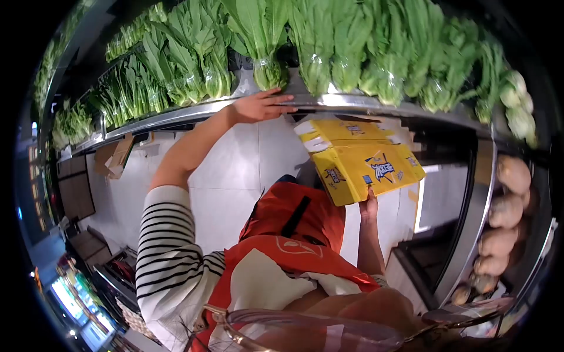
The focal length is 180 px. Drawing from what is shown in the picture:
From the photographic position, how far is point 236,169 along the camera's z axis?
131.5 centimetres

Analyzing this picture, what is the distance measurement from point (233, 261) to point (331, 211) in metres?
0.548

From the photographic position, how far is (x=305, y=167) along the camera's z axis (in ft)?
4.134

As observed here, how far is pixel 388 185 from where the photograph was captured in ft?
2.109

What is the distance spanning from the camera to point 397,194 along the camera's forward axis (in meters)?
1.258

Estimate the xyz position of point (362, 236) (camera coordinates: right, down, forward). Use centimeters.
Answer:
(22.9, 18.5, 51.1)

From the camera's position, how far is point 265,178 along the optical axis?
132.8cm

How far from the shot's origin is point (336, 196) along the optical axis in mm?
572

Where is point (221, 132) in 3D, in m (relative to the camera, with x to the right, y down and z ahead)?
(-0.151, -0.100, 0.373)

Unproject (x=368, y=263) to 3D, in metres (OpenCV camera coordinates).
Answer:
(0.223, 0.241, 0.429)

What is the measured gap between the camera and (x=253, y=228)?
0.579m

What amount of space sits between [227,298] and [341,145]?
66.2 cm

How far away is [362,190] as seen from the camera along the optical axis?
1.945ft

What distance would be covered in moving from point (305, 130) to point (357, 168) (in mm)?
280

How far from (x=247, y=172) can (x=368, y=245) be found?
1.031 m

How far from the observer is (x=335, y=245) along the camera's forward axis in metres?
0.603

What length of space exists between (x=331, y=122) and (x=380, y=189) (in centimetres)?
40.7
